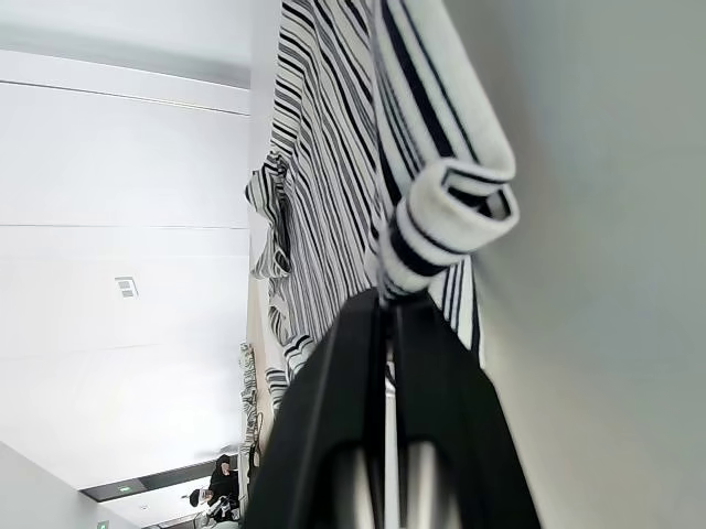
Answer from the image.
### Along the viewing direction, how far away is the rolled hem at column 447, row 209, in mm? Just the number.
64

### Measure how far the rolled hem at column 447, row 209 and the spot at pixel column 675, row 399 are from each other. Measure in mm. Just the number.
58

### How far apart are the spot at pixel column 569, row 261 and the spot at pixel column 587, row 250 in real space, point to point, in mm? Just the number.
5

